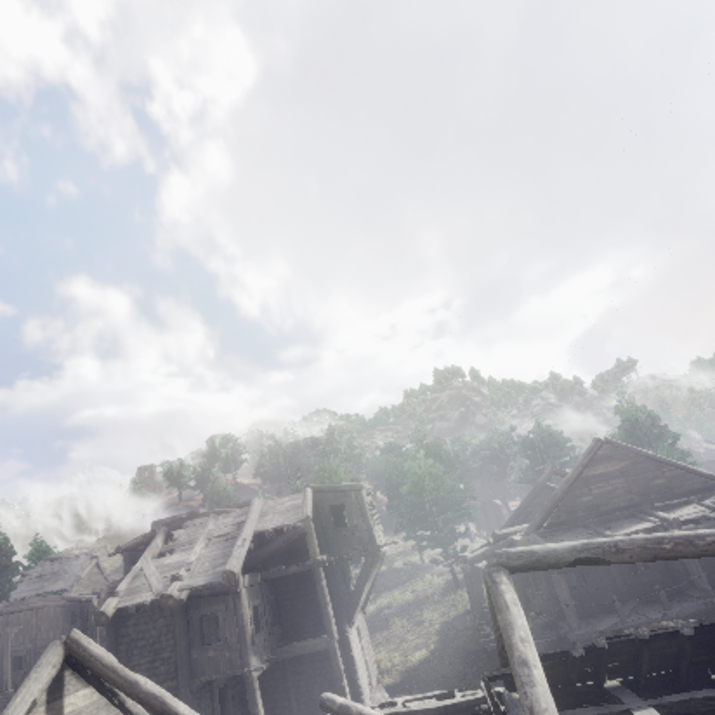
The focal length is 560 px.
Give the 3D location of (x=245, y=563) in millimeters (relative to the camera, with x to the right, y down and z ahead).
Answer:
(-4627, 8298, 22614)

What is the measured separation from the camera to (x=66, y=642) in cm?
1175

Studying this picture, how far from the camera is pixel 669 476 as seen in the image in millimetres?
24214

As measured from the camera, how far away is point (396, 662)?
29.5 metres

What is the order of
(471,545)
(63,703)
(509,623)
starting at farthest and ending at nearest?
(471,545)
(63,703)
(509,623)

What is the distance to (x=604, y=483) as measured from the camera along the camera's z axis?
2436cm

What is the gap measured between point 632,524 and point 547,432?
97.3ft

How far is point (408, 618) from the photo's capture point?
118 feet

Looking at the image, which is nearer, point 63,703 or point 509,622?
point 509,622

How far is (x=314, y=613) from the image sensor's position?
2402 centimetres

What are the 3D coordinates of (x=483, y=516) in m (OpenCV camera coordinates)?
(15.20, 19.80, 71.91)

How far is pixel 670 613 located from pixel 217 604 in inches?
604

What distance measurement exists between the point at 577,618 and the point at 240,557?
39.3 feet

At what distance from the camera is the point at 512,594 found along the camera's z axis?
1029cm

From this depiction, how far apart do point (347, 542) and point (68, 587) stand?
30301 millimetres

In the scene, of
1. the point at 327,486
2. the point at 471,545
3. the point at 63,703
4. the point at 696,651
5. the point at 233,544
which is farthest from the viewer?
the point at 471,545

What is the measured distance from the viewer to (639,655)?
1283 cm

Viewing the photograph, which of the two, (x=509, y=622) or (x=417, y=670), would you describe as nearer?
(x=509, y=622)

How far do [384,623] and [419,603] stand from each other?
3294 millimetres

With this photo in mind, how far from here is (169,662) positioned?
1953 cm

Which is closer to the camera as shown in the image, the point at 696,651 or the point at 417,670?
the point at 696,651

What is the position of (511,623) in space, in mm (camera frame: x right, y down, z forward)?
(2450, 4365, 9616)

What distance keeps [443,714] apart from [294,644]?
29.5ft
